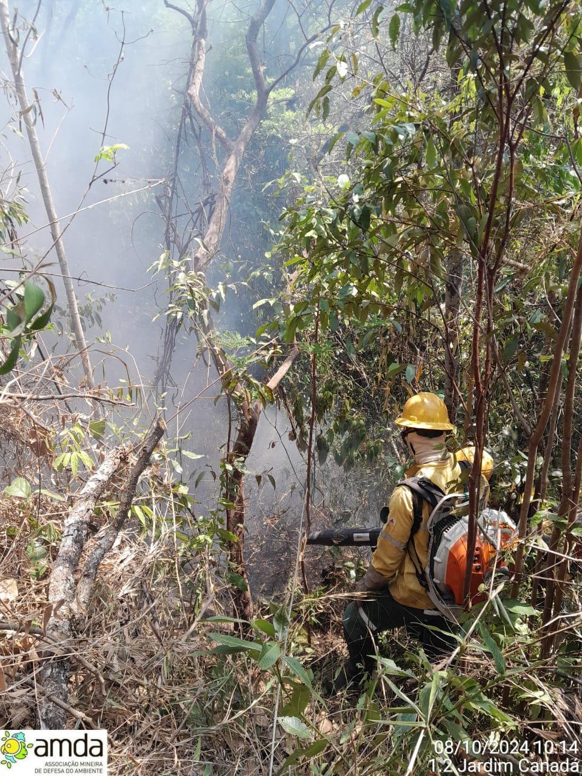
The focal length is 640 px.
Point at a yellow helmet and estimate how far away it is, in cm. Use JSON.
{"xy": [425, 413], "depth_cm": 296.9}
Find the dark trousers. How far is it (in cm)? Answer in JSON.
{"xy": [388, 621], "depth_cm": 321.6}
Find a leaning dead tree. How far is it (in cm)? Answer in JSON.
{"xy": [83, 570], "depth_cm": 281.8}
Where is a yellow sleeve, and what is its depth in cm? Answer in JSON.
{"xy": [394, 533], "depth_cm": 290.7}
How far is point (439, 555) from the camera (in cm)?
264.7
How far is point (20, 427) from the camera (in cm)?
327.8
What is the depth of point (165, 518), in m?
3.375
